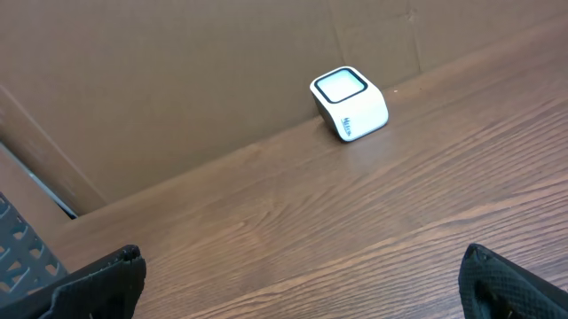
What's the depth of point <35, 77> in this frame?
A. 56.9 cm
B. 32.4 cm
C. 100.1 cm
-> A.
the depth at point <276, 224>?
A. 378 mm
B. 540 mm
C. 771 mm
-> A.
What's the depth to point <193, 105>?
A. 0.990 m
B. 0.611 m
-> B.
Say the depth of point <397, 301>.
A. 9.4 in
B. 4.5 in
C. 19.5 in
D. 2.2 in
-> A.
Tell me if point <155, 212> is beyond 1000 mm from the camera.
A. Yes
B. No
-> B.
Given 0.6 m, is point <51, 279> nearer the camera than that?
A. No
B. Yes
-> B.
